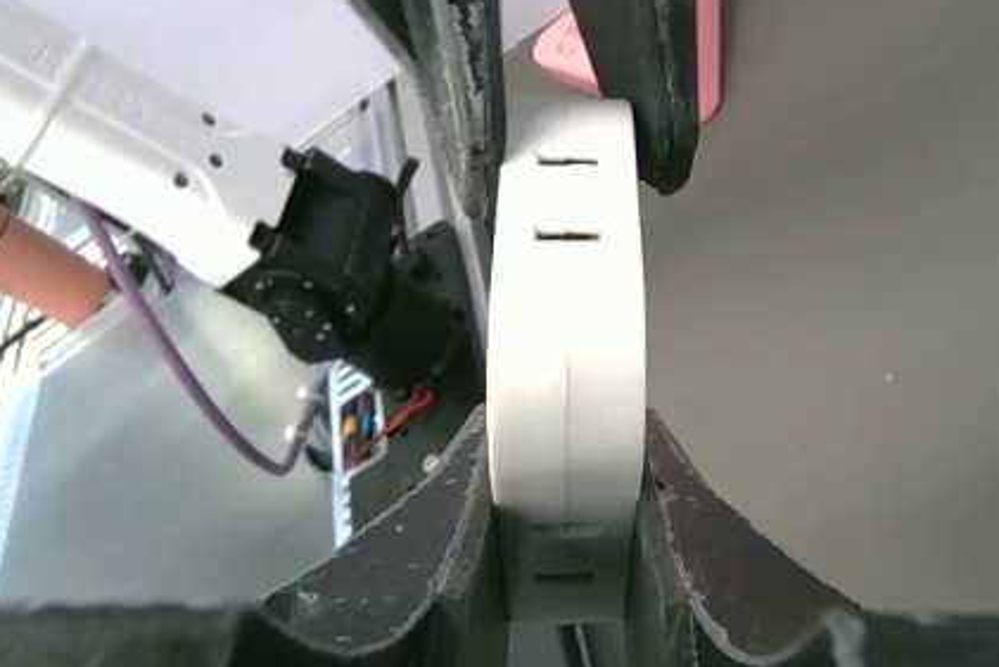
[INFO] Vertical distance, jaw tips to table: 250 mm
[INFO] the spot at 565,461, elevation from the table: 287 mm
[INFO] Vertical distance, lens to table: 362 mm
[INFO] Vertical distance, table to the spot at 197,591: 0 mm
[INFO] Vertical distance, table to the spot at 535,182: 295 mm
